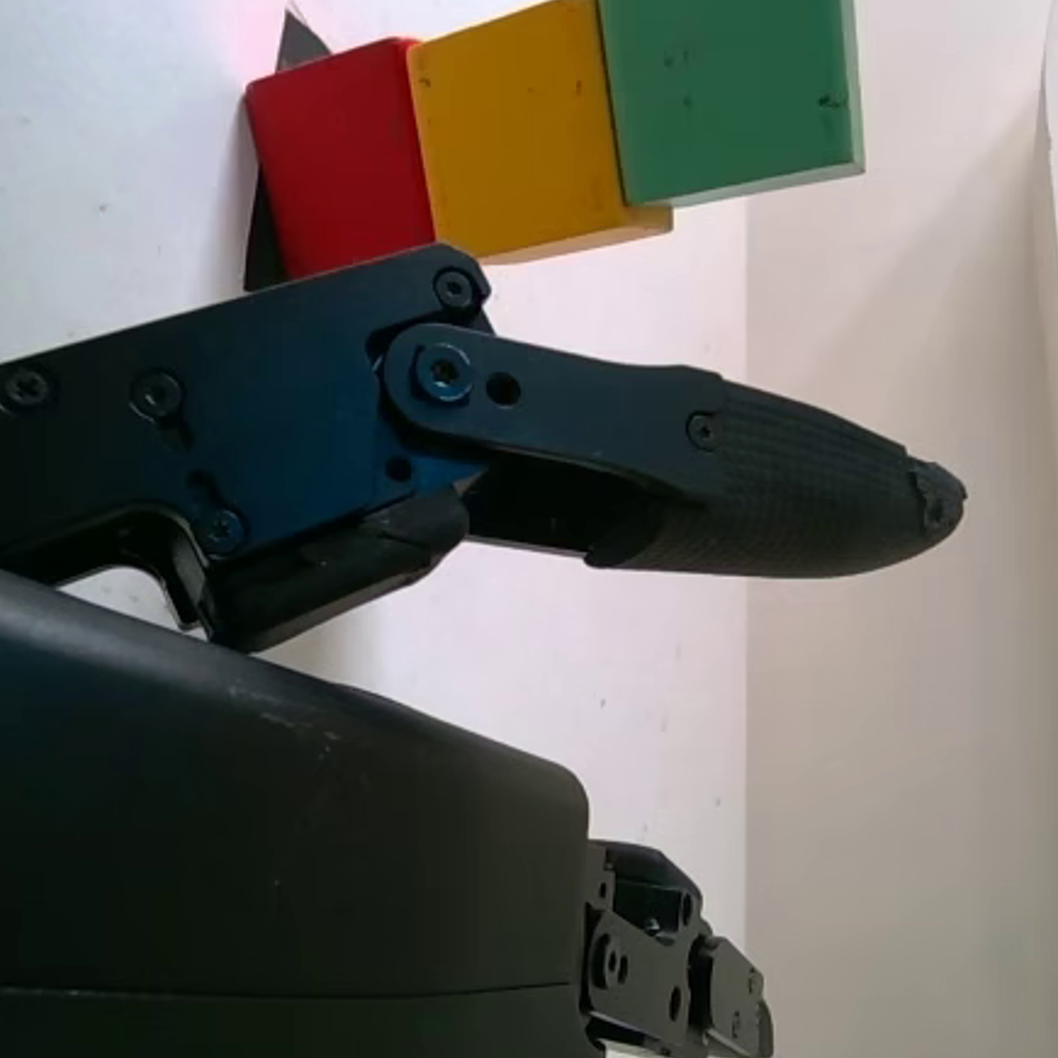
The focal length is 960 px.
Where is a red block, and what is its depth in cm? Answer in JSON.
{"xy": [334, 130], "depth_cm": 21.6}
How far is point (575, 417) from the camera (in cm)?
8.9
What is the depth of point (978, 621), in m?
0.518
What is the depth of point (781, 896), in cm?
52.3
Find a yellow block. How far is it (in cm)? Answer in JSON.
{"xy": [514, 110], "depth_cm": 19.8}
